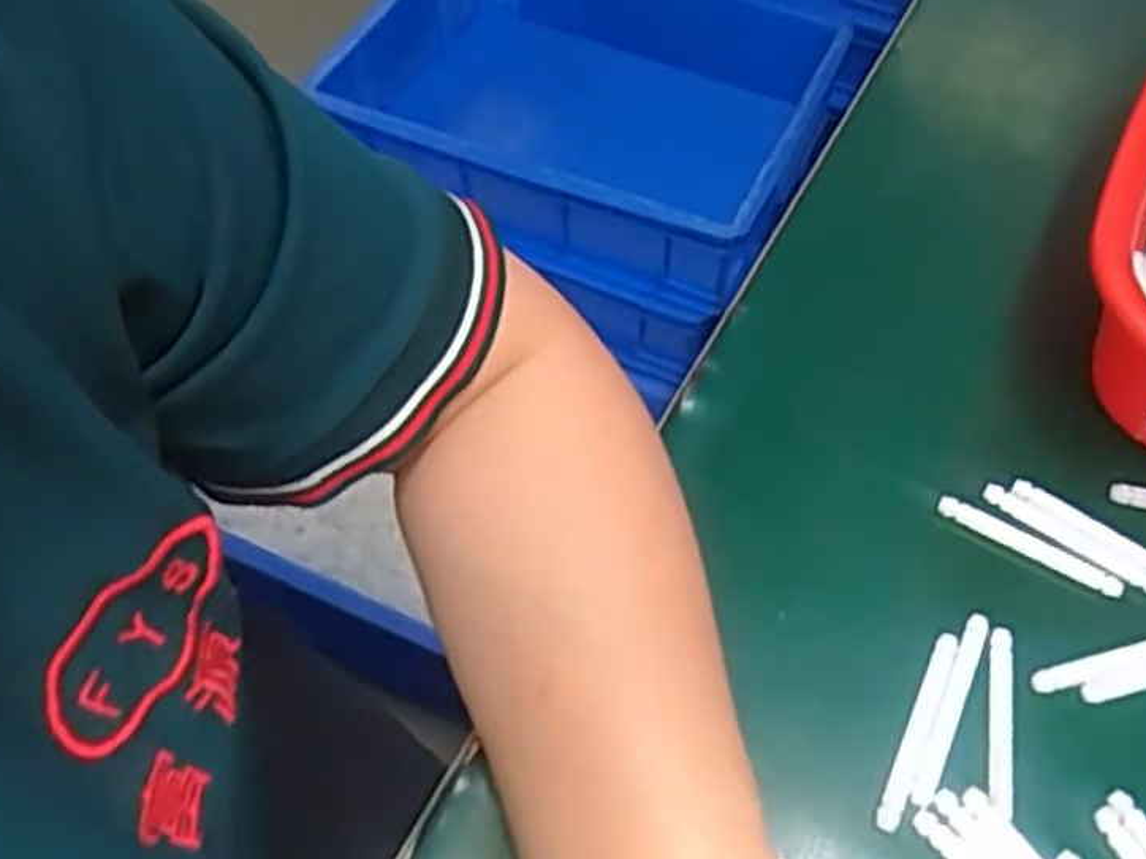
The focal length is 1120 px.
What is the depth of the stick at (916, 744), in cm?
31.7
